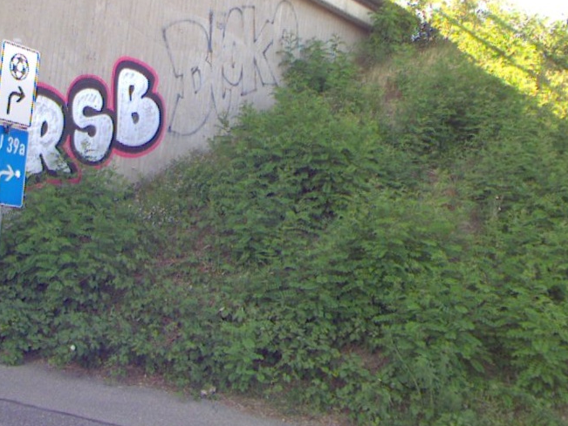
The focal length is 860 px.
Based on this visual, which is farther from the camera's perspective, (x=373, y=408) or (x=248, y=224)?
(x=248, y=224)

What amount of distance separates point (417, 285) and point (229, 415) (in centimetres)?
245

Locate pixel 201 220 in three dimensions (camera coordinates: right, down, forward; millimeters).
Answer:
(-1134, 98, 11815)

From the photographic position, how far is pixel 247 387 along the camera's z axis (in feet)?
27.7

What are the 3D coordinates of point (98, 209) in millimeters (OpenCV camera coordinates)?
(-2629, -49, 11939)

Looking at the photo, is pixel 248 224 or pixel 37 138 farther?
pixel 37 138

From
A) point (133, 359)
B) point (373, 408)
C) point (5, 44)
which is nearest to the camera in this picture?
point (373, 408)

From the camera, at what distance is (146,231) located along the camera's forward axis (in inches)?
442

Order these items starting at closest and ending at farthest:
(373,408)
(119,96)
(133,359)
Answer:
1. (373,408)
2. (133,359)
3. (119,96)

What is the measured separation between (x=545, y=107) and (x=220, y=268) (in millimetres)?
5322

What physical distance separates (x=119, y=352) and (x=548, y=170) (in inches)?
232

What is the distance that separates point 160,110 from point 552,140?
18.4 feet

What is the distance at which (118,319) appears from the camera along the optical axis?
351 inches

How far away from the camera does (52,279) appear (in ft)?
32.5

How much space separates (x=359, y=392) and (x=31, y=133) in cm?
583

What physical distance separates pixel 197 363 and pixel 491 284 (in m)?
3.71

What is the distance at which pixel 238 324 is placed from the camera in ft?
31.6

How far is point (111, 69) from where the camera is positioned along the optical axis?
496 inches

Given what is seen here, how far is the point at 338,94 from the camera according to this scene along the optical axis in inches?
592

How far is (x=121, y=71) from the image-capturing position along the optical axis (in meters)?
12.8

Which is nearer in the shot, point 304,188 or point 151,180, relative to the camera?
point 304,188

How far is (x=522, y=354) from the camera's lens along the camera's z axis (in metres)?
8.67

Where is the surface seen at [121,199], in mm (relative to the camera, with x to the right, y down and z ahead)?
(-1993, -164, 10428)
